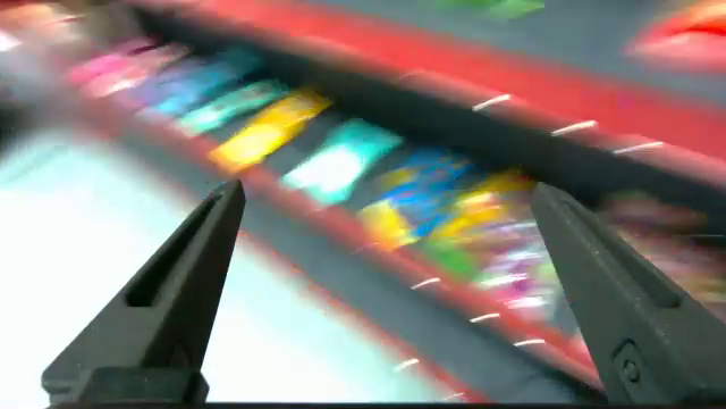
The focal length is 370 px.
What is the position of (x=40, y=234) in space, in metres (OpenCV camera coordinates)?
(-1.015, 0.070, 1.169)

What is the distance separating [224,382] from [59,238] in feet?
2.402

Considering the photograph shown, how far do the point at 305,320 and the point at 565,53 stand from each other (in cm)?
88.6

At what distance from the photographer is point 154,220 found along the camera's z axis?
1191mm

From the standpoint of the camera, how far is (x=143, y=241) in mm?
1149

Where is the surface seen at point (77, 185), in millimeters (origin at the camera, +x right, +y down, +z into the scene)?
(-992, -92, 1290)

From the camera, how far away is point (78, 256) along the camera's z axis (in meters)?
1.125

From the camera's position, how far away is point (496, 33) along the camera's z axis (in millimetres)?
362

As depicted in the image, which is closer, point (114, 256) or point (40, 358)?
point (40, 358)

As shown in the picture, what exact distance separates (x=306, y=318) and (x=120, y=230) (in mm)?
676

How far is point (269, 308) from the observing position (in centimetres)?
103.6

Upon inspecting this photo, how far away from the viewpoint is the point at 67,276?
109.2 cm

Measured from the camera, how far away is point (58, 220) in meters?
1.198

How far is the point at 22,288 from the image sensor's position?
1.069 meters

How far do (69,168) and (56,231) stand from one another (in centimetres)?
28.3

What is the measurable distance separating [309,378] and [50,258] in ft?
2.872

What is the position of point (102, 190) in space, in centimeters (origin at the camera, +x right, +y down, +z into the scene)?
(-89.3, -7.5, 127.4)

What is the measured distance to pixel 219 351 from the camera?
97.2 centimetres

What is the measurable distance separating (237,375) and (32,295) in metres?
0.660
